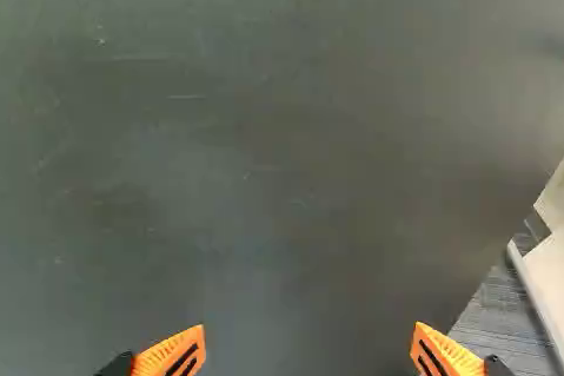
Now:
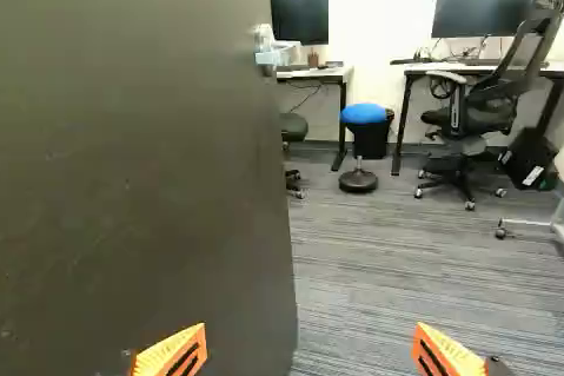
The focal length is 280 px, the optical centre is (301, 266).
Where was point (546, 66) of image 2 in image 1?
hidden
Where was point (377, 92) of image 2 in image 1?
hidden
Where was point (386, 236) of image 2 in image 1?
hidden
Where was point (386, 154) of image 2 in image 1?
hidden
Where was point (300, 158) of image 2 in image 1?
hidden
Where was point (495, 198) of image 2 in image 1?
hidden
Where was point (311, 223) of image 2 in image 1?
hidden
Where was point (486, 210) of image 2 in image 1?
hidden
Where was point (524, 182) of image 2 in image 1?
hidden
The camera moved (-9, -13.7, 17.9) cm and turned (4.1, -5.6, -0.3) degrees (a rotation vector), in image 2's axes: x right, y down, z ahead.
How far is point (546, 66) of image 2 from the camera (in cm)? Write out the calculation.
In image 1: hidden, so can't triangulate
Depth ≈ 193.4 cm
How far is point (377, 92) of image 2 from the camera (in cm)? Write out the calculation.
In image 1: hidden, so can't triangulate
Depth ≈ 265.4 cm
